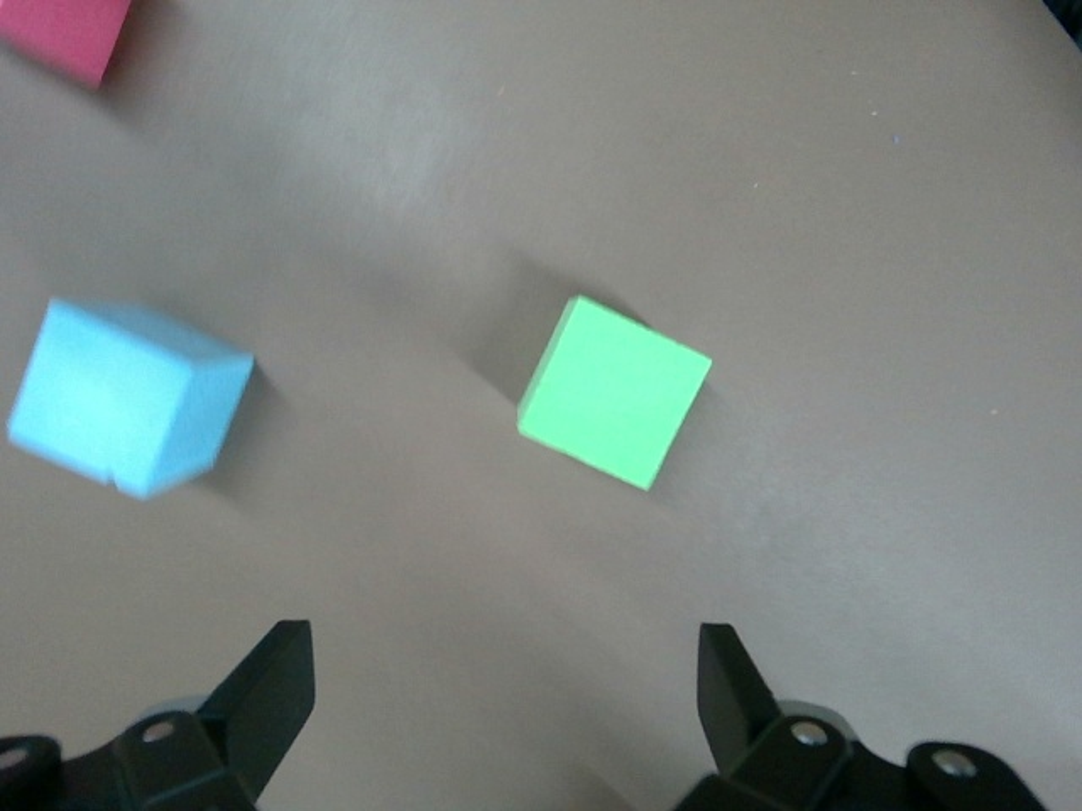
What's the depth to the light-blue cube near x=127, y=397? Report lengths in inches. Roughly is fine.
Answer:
10in.
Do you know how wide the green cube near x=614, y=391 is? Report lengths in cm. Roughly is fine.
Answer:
6cm.
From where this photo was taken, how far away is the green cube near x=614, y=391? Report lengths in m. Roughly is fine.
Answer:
0.27m.
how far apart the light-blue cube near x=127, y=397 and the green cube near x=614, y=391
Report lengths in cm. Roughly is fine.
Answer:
20cm.
